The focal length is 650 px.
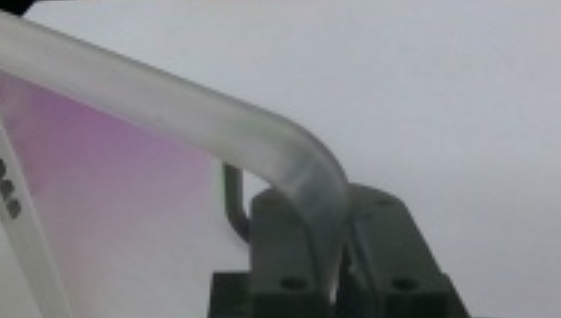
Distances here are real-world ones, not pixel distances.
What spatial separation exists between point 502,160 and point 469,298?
0.231 feet

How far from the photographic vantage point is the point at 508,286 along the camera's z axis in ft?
0.809

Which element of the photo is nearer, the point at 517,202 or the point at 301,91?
the point at 517,202

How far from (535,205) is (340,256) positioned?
196 millimetres

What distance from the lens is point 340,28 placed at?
400 mm

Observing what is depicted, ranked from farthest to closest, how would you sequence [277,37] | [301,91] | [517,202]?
[277,37] > [301,91] > [517,202]

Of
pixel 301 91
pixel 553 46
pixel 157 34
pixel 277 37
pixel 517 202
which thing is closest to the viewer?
pixel 517 202

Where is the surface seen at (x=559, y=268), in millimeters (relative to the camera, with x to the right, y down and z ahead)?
(104, 41, 244)

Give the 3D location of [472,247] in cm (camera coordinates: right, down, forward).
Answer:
(7.7, 3.6, 26.4)

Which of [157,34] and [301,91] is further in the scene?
[157,34]

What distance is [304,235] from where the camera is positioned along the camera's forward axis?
0.305ft

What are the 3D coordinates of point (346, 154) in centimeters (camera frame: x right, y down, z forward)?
(3.3, -0.2, 32.6)

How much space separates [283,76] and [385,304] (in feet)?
1.045

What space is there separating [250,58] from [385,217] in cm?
32.6

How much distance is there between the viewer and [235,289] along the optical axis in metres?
0.091

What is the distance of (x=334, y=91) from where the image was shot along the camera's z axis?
1.189ft

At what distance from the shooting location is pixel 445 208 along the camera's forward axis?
282mm

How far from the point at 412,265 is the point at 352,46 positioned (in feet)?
1.021

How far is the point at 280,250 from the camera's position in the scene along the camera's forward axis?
8.9cm

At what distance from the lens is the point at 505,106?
1.017 feet

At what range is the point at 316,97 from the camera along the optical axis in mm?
364

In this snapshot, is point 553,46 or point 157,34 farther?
point 157,34

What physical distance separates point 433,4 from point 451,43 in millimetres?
39
